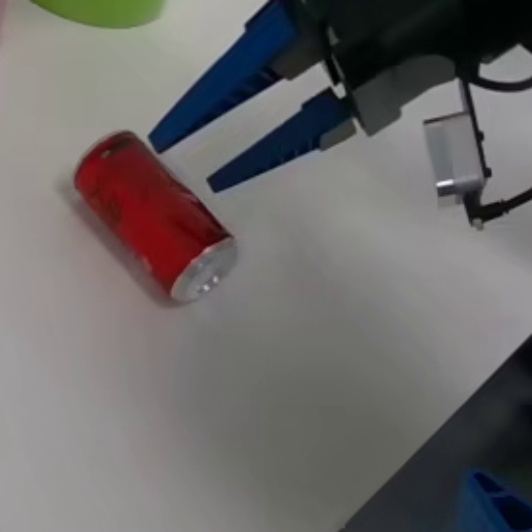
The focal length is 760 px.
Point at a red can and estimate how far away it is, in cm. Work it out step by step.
Pixel: (186, 249)
Endpoints: (92, 148), (216, 282)
Size in pixels = √((216 - 92)² + (282 - 148)²) = 183 px
Physical size ≈ 11.3 cm
Depth = focal length × physical size / size in pixels = 760 × 11.3 / 183 = 46.9 cm
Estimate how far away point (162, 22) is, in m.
0.672
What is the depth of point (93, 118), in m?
0.557
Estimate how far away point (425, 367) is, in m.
0.505
